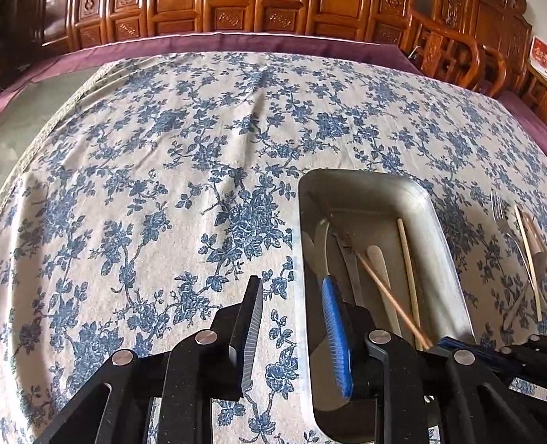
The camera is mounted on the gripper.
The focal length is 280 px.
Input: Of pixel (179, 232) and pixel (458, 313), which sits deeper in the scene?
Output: Pixel (179, 232), by depth.
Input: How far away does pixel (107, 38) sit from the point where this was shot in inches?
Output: Somewhere near 37.1 in.
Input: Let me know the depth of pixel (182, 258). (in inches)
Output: About 9.3 in.
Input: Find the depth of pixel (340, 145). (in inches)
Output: 13.6 in from the camera.
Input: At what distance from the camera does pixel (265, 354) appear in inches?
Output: It's 7.6 in away.
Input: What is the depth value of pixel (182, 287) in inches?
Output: That's 8.7 in.
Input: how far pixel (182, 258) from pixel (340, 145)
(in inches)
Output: Close to 9.3 in.
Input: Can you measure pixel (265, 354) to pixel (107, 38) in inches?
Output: Close to 57.0 in.
